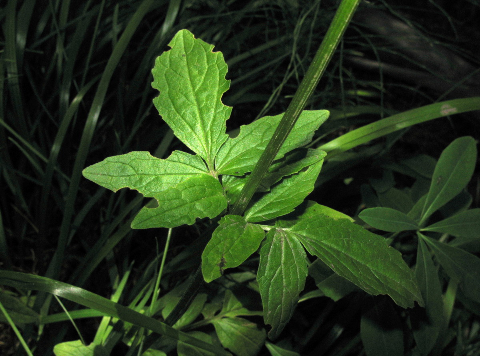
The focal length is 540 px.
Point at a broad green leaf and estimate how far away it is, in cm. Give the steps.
Location: (193, 94)
Edges: (179, 31), (209, 168)
Size in pixels = √((209 - 179)² + (168 - 31)²) = 140 px
Actual size ≈ 6.5 cm
Distance from the camera = focal length × actual size / size in pixels = 540 × 6.5 / 140 = 25.1 cm
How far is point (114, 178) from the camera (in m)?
0.239
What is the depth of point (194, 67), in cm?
24.9
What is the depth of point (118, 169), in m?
0.240
